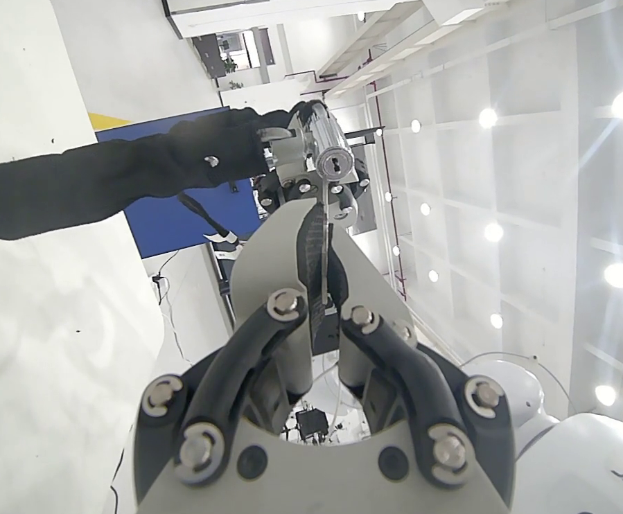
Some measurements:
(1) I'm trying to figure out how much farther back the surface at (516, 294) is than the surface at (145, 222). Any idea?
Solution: 2.86m farther.
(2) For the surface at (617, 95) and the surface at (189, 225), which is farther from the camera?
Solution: It's the surface at (617, 95).
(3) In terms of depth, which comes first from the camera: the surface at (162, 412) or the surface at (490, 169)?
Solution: The surface at (162, 412) is nearer.
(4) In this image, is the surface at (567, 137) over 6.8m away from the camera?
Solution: nope
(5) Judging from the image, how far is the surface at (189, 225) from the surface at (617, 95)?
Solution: That's roughly 3.34m.
